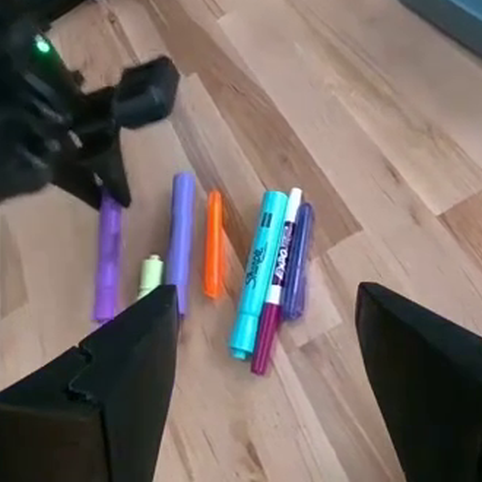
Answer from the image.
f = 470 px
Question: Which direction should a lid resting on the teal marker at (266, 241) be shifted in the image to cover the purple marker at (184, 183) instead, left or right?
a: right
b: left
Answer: b

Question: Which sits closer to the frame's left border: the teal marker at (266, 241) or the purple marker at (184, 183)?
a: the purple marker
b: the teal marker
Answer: a

